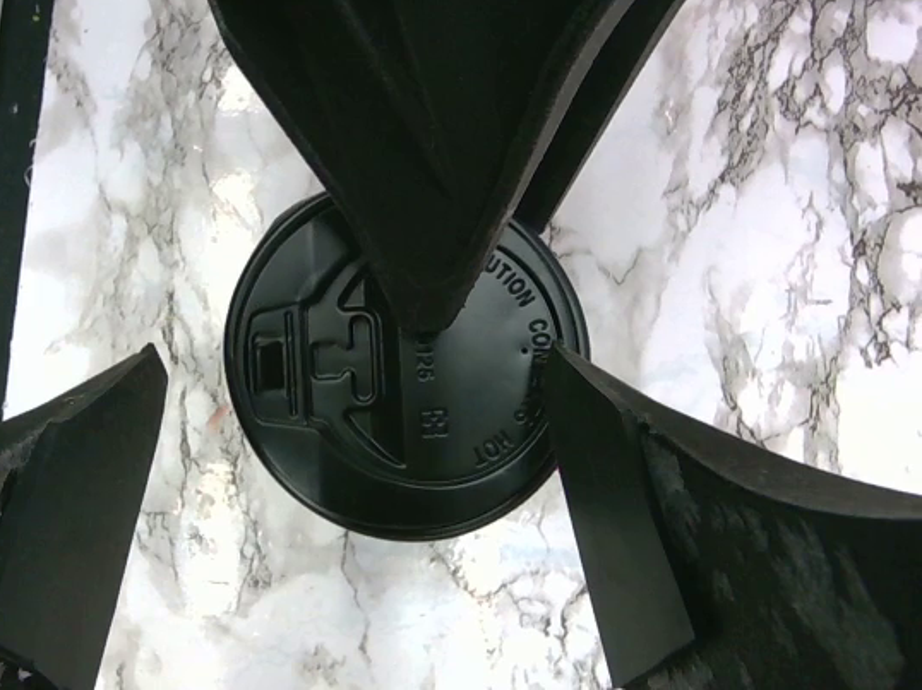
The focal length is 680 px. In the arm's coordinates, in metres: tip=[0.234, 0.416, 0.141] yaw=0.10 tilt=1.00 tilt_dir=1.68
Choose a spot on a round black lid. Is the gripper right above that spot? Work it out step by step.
Round black lid: pixel (340, 416)
Spot straight below the gripper: (351, 371)
Offset right in the image ≈ -0.003 m
Offset up in the image ≈ -0.010 m
Image right, in the arm's axes = (cos(yaw), sin(yaw)) = (cos(0.10), sin(0.10)) = (0.995, 0.100)
Image up, in the arm's axes = (-sin(yaw), cos(yaw)) = (-0.100, 0.995)
Move = offset right × image right + offset up × image up = -0.003 × (0.995, 0.100) + (-0.010) × (-0.100, 0.995) = (-0.002, -0.010) m
Target = tip + move = (0.234, 0.416) + (-0.002, -0.010) = (0.232, 0.406) m
Length of the move = √((-0.002)² + (-0.010)²) = 0.010 m
Lined up (within 0.02 m)? 0.010 < 0.02, so yes
